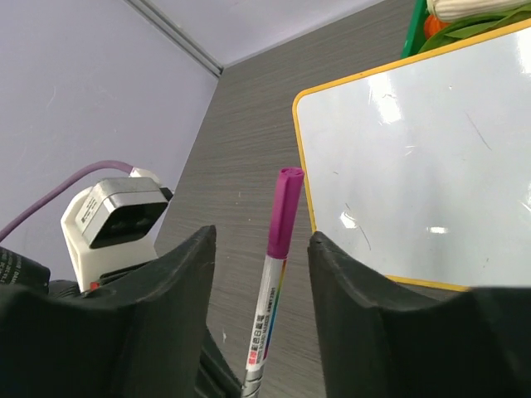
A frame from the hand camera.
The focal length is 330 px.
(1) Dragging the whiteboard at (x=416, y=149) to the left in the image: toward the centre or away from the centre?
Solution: Toward the centre.
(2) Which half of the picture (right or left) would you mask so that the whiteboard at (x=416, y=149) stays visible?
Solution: Left.
